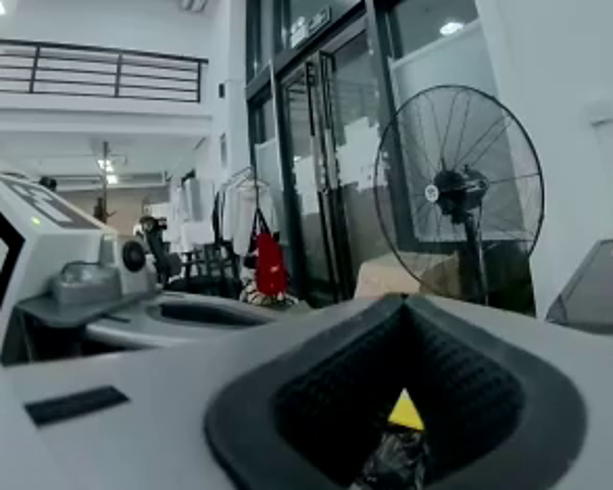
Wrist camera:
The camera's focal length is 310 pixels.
Input: Pixel (299, 11) vs pixel (520, 194): how much deeper into the scene is the first?
Output: 180 centimetres.
Input: What distance separates pixel (499, 13) from the camera?
Output: 88 centimetres.
Input: Distance of pixel (240, 86) from the lens?
Output: 384 centimetres.
Input: Is pixel (236, 219) nearer the camera than pixel (530, 165), or is it the reverse?
Output: Pixel (530, 165).
Input: How far does the camera sit from pixel (261, 299)?
Output: 323 centimetres.
Input: how far is it pixel (530, 165) to pixel (236, 219)
Output: 285 centimetres.
